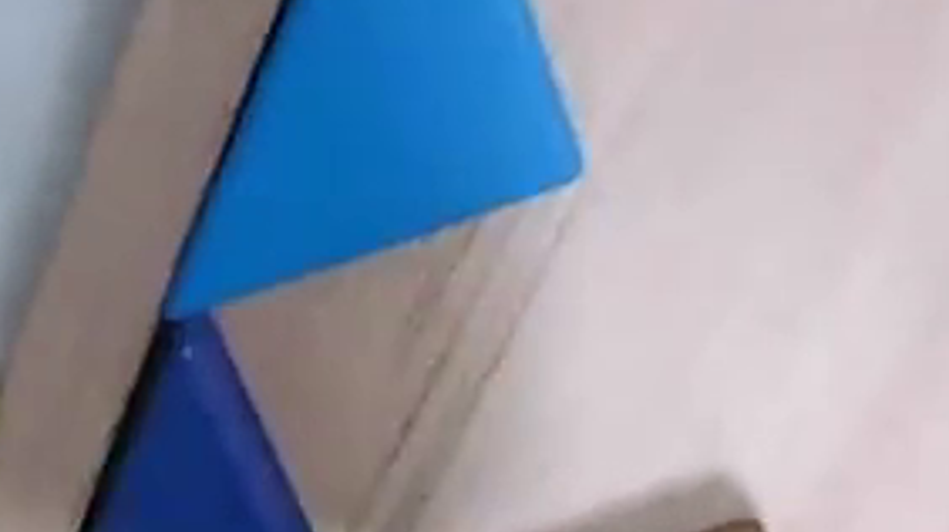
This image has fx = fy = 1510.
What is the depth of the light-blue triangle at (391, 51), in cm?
11.0
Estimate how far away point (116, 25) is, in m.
0.119
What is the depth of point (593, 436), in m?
0.131
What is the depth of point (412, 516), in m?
0.133
